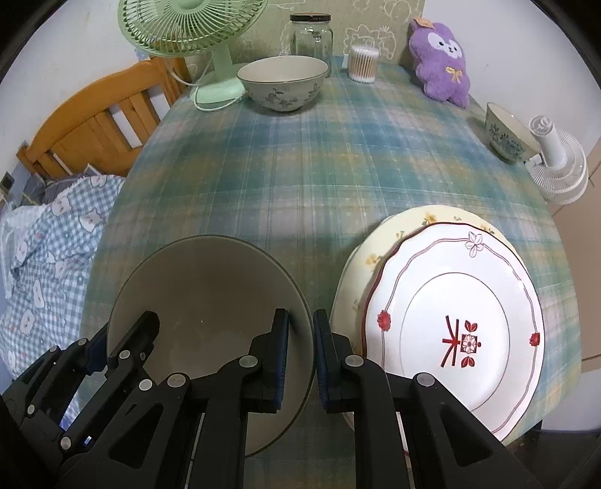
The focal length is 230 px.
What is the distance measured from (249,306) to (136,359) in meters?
0.080

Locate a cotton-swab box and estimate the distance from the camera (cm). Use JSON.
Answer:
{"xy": [362, 62], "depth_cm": 30.0}

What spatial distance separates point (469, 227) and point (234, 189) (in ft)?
0.736

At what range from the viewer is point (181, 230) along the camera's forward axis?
21.2 cm

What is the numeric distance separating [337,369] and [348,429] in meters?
0.113

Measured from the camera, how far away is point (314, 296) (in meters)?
0.182

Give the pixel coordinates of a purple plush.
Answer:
(441, 60)

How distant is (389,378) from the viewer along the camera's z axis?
0.072m

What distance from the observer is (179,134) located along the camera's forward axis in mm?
284

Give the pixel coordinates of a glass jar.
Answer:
[311, 36]

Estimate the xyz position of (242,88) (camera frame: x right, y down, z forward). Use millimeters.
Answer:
(-98, -290, 311)

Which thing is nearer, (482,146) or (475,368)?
(475,368)

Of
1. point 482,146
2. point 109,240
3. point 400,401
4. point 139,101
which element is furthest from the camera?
point 139,101

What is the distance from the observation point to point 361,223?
0.207m

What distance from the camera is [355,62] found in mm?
307

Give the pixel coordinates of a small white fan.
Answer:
(559,161)

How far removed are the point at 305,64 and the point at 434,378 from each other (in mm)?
385

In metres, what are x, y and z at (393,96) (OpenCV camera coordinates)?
(0.170, -0.292, 0.318)

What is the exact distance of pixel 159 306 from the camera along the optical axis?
0.134 metres

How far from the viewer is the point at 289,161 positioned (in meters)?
0.243

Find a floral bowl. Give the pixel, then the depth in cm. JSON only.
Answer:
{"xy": [284, 82], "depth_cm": 21.1}

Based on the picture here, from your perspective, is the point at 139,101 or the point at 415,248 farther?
the point at 139,101

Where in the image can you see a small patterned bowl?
[506,131]
